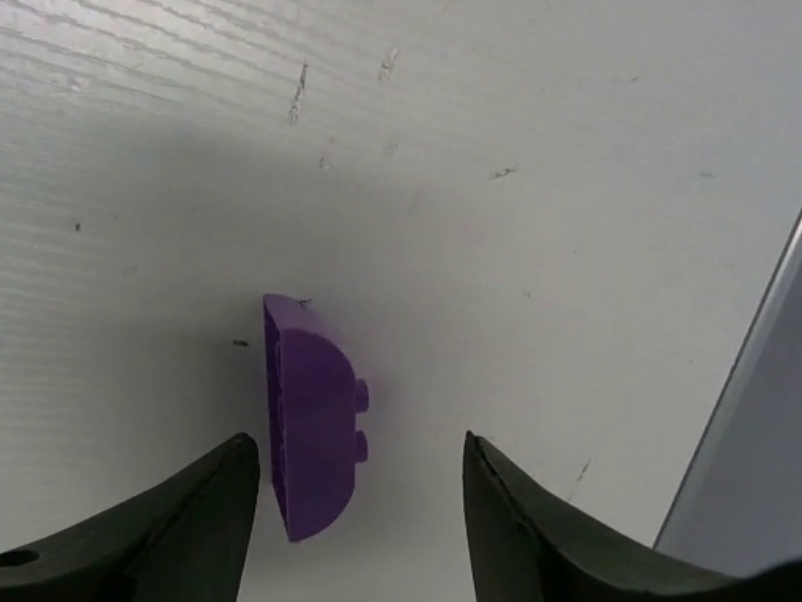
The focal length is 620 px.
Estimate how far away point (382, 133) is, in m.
0.170
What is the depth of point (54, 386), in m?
0.168
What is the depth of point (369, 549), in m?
0.225
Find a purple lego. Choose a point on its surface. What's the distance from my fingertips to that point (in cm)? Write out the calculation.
Where the fingertips would meet: pixel (358, 448), depth: about 14.9 cm
Purple lego: pixel (315, 390), depth: about 15.8 cm
Ahead = object depth - fingertip depth = 15.8 - 14.9 = 0.9 cm
Right of the fingertips: about -1.1 cm
Down from the fingertips: about -1.4 cm
Distance = sqrt(ahead^2 + right^2 + down^2) = sqrt(0.9^2 + (-1.1)^2 + (-1.4)^2) = 2.0 cm
